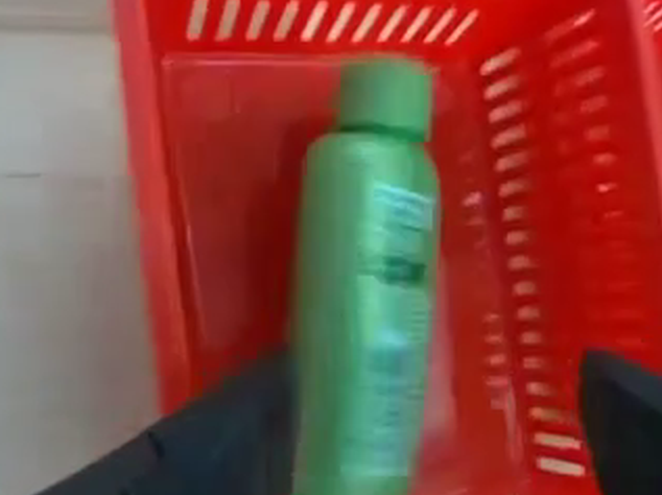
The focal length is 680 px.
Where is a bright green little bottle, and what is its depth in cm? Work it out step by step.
Position in the image: (368, 283)
Opposite edges: (296, 284), (434, 293)
Apparent size = √((434 - 296)² + (293 - 284)²) = 138 px
True size ≈ 3.0 cm
Distance = focal length · true size / apparent size = 680 · 3.0 / 138 = 14.8 cm
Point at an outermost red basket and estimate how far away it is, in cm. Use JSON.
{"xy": [544, 147], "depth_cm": 17.9}
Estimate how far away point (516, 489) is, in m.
0.186
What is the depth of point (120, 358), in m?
0.151
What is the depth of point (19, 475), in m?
0.140
